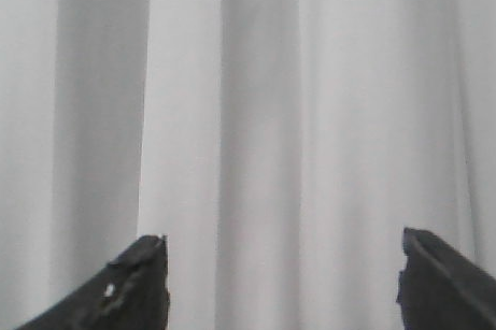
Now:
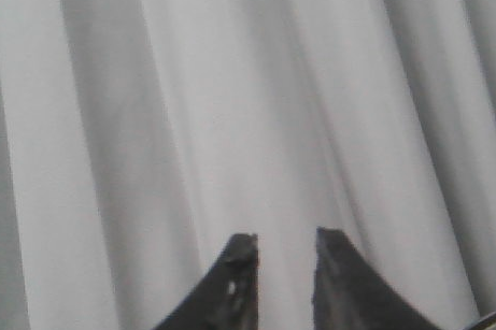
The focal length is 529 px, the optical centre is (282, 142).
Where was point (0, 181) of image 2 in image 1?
[136, 52]
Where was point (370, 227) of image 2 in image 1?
[482, 183]
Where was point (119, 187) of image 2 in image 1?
[241, 84]
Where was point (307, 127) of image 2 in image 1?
[441, 63]
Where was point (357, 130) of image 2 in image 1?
[494, 78]
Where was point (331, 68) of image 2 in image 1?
[482, 6]
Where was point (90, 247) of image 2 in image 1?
[205, 133]
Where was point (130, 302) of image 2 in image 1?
[230, 195]
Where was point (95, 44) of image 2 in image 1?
out of view
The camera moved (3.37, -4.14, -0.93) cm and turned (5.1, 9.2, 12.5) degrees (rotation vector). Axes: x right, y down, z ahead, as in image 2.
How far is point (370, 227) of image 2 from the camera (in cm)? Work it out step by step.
In image 1: (482, 183)
Lens distortion: small
Corrected for the turn = (482, 183) rotated by (-5.1, -9.2, -12.5) degrees = (400, 194)
Shift in y = 194 - 227 = -33 px
Pixels from centre = 194 - 142 = 52 px
Depth = (focal length × move down - pixels from centre × move ahead) / shift = (529 × (-4.14) - 52 × (-0.93)) / (-33) = (-2190.06 - (-48.36)) / (-33) = -2141.7 / (-33) = 64.9 cm
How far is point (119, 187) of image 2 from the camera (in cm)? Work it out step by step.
In image 1: (241, 84)
Lens distortion: small
Corrected for the turn = (241, 84) rotated by (-5.1, -9.2, -12.5) degrees = (148, 150)
Shift in y = 150 - 187 = -37 px
Pixels from centre = 150 - 142 = 8 px
Depth = (focal length × move down - pixels from centre × move ahead) / shift = (529 × (-4.14) - 8 × (-0.93)) / (-37) = (-2190.06 - (-7.44)) / (-37) = -2182.62 / (-37) = 59.0 cm
